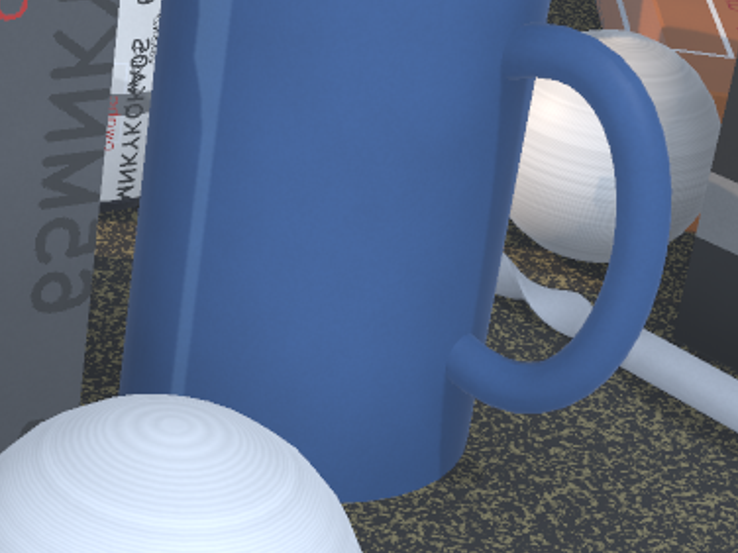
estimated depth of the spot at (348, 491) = 0.437 m
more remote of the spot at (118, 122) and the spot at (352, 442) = The spot at (118, 122)
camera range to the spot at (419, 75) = 0.400 m
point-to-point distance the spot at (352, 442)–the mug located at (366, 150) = 0.061 m
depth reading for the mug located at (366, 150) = 0.404 m
